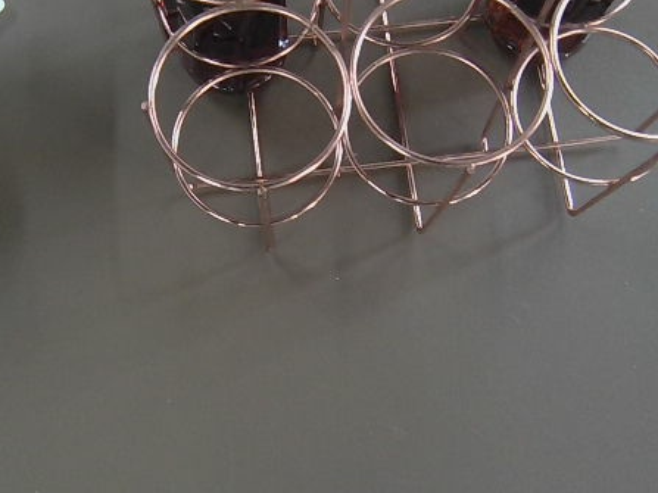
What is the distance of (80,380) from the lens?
0.377 m

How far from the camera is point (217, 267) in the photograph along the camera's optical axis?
1.301ft

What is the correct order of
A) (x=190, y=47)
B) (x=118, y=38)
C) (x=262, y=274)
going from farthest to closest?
(x=118, y=38) → (x=262, y=274) → (x=190, y=47)

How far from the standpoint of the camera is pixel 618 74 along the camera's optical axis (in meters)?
0.438

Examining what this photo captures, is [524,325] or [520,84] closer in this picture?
[524,325]

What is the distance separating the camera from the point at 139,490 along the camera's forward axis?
364 mm

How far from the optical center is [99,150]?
16.12 inches

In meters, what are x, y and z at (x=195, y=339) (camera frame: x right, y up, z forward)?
(-0.077, -0.053, 0.386)

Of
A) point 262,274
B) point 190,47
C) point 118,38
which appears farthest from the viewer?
point 118,38

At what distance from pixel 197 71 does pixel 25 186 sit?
0.124 metres

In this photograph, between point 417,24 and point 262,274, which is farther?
point 417,24

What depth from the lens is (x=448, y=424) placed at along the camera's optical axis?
382mm

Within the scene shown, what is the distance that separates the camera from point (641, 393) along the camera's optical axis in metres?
0.392

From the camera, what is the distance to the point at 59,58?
0.423 metres

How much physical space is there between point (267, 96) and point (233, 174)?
54 millimetres

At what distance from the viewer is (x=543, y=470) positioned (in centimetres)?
37.9

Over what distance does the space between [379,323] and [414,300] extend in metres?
0.024

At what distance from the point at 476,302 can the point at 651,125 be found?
15.4 centimetres

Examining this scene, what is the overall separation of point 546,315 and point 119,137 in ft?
0.896

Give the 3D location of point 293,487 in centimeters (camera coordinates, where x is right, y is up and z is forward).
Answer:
(-1.9, -13.3, 36.9)

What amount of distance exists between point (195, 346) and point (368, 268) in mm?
110

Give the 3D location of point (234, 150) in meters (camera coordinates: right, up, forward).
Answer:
(-0.057, 0.058, 0.414)

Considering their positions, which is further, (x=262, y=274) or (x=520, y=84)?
(x=520, y=84)
